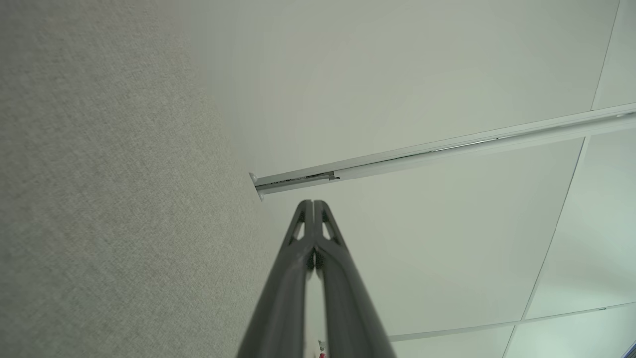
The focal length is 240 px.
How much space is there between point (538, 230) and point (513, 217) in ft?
0.407

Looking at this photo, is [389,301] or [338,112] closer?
[338,112]

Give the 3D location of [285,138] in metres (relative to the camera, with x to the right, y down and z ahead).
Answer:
(-0.098, -0.154, 0.728)

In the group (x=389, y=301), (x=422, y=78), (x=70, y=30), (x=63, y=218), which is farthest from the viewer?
(x=389, y=301)

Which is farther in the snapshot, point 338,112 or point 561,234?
point 561,234

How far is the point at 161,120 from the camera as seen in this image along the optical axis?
221mm

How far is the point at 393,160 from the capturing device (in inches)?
30.22

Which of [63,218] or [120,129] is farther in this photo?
[120,129]

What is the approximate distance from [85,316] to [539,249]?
1233 mm

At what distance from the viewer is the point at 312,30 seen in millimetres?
586

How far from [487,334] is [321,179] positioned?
1237 millimetres

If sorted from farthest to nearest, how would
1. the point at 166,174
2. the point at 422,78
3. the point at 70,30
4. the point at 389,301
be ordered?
the point at 389,301, the point at 422,78, the point at 166,174, the point at 70,30

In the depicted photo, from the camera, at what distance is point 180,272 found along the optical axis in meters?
0.202

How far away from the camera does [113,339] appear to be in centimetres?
13.9

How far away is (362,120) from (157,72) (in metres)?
0.550

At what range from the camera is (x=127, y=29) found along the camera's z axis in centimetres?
20.6

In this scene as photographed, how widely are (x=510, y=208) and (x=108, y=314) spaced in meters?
1.012

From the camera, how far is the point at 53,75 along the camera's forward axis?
0.444 feet

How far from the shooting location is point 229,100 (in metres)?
0.672

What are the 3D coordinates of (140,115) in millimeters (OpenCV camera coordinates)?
(-148, -62, 198)

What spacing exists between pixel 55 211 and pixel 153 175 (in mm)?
78

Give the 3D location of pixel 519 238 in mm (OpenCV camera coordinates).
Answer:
(733, 177, 863)

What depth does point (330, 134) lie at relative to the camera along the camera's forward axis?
28.42 inches
